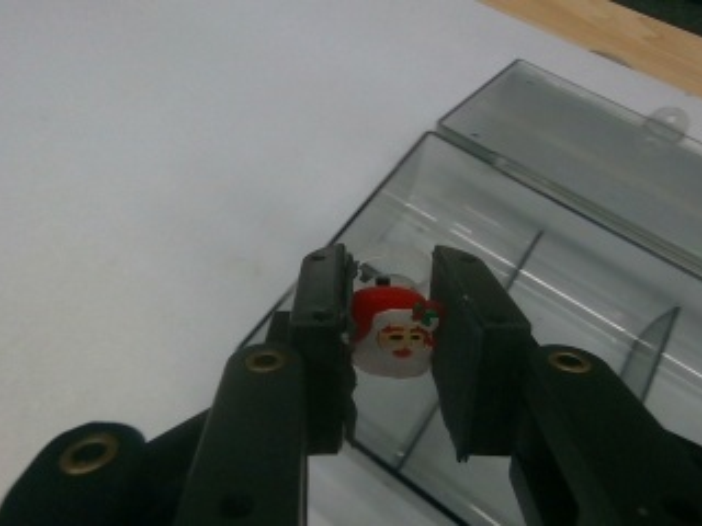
### Which is nearer in depth, the little Santa charm at <393, 332> or the point at <295, 82>?
The little Santa charm at <393, 332>

### Tell me: the point at <643, 347> or the point at <354, 110>, which is nearer the camera?
The point at <643, 347>

### Now determine: the point at <374, 88> or the point at <205, 364>, which is farther from the camera?
The point at <374, 88>

### How far are the point at <643, 347> and the little Santa charm at <393, 332> from each other?
0.155 m

### Any idea how far the point at <389, 165> is from the point at <295, 82>?
0.079 m

### For the log: distance between the point at <374, 88> and the point at <354, 110>?
0.021 m

### Please estimate how far the point at <630, 299> lies from the point at <205, 364>.
0.187 m

